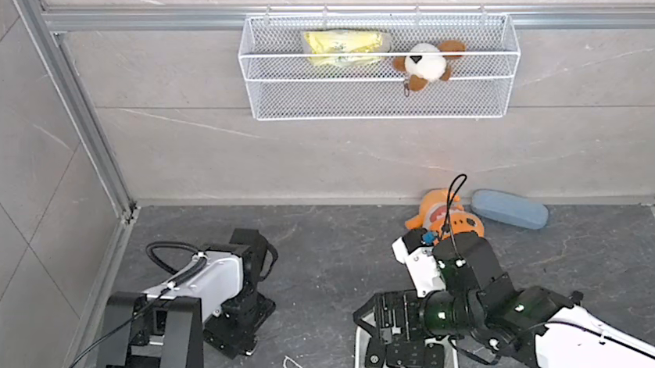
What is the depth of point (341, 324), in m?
1.041
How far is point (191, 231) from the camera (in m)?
1.189
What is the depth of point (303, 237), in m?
1.178
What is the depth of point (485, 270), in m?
0.643
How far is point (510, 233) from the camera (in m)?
1.182
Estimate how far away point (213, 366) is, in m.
0.988
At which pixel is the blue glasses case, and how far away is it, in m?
(510, 209), 1.179 m
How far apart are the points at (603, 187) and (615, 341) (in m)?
0.789
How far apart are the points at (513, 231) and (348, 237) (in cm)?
34.1
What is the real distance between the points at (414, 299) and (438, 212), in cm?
40.3
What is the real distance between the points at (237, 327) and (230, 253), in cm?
19.0
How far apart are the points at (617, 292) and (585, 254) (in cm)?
10.3
